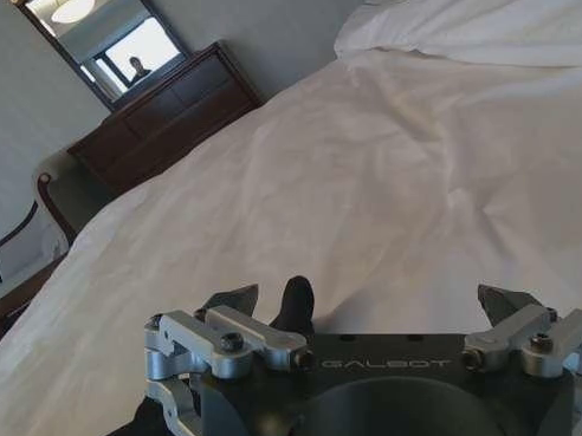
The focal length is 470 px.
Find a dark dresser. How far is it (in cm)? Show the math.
Position in the image: (143, 137)
Edge pixels: (91, 172), (239, 71)
Apparent size = √((239 − 91)² + (172 − 71)²) = 179 px
Physical size ≈ 114.7 cm
Depth = focal length × physical size / apparent size = 470 × 114.7 / 179 = 301.2 cm
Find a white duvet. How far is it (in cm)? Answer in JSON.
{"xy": [403, 179], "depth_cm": 50.3}
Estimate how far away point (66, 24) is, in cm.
304.1
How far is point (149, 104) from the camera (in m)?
2.880
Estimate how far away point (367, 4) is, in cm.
147.3
